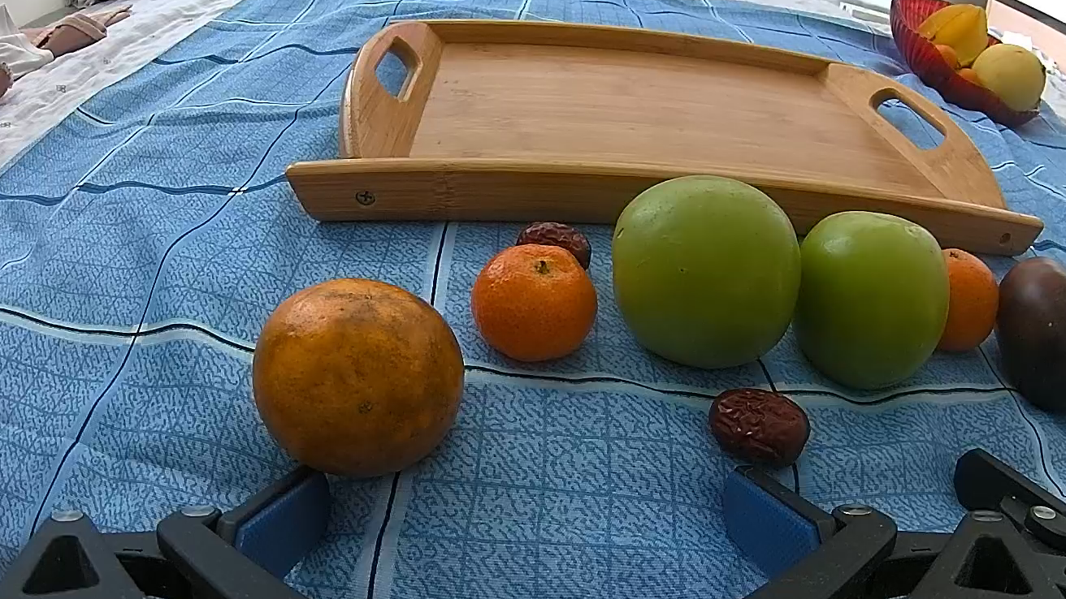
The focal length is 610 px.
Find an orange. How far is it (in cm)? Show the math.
Pixel: (530, 299)
Edges: (471, 303), (595, 303)
Size in pixels = 595 - 471 = 124 px
Real size: about 3.6 cm
Depth = focal length * real size / size in pixels = 610 * 3.6 / 124 = 17.7 cm
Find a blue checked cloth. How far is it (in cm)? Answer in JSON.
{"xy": [70, 342], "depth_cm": 17.3}
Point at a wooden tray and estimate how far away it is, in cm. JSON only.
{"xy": [508, 119], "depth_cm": 30.7}
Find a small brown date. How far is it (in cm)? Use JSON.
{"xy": [760, 427], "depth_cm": 15.1}
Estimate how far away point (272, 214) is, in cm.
23.0
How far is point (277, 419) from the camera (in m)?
0.130
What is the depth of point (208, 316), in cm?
18.3
